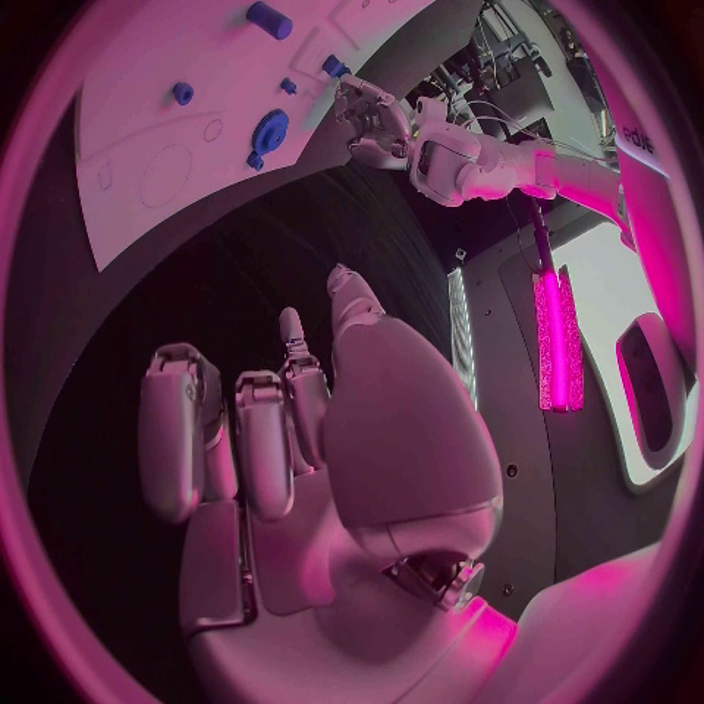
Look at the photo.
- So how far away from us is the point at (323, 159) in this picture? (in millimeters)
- About 465 millimeters.
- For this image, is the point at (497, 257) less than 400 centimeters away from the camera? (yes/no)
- Yes
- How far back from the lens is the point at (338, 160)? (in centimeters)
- I'd estimate 57.0 centimeters.
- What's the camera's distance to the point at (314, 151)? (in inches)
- The point at (314, 151) sits about 15.3 inches away.
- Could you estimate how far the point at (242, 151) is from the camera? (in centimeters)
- Roughly 19.1 centimeters from the viewpoint.
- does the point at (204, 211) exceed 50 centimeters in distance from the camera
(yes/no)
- No
